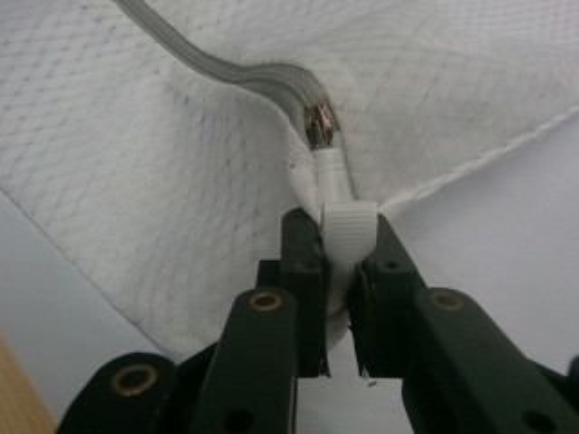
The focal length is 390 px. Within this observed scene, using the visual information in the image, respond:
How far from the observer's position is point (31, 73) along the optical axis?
0.520 ft

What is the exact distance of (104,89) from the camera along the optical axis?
16.4 cm

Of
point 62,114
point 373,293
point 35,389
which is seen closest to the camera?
point 373,293

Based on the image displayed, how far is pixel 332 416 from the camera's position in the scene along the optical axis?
0.128 meters

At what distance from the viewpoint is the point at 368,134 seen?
13.0 centimetres

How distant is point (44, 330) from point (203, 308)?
2.19 inches

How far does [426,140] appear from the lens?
13.8cm

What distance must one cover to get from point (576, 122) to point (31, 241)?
231 mm

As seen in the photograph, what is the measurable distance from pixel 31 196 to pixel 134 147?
0.131ft

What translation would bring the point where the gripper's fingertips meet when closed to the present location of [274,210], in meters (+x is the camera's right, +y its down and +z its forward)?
(-0.016, -0.008, 0.014)

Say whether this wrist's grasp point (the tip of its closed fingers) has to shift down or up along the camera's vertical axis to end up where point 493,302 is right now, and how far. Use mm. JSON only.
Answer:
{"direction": "down", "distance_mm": 26}

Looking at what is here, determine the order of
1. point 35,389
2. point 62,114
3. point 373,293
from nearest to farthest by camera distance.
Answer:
point 373,293, point 35,389, point 62,114

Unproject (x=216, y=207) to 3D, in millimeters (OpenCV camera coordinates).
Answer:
(-25, -3, 136)

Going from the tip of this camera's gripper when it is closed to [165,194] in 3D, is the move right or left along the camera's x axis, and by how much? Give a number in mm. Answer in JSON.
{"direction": "left", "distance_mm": 55}

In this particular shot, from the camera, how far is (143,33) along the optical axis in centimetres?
17.3

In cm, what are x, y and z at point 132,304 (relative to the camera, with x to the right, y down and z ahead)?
(-4.8, 2.7, 12.2)

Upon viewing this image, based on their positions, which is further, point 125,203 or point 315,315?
point 125,203

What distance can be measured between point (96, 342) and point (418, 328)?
10.7 cm

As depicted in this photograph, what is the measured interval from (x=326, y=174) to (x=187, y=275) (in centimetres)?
5.7

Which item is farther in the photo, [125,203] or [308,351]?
[125,203]

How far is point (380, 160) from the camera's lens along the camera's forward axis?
13.1cm

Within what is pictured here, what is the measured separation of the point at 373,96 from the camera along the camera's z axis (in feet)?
0.447

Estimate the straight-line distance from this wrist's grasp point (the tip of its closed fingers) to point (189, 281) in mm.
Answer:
44

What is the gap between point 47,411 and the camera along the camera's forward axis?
0.392 feet

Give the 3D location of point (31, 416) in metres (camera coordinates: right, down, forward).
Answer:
(-0.077, 0.060, 0.119)

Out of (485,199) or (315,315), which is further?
(485,199)

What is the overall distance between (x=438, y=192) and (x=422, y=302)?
0.343ft
